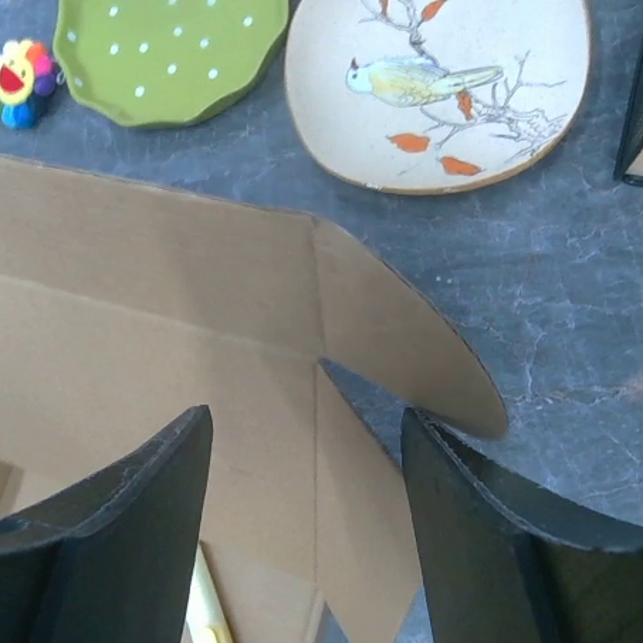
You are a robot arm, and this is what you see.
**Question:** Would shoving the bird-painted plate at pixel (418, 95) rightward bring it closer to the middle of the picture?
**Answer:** no

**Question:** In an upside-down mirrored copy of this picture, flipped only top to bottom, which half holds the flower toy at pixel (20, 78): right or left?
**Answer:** left

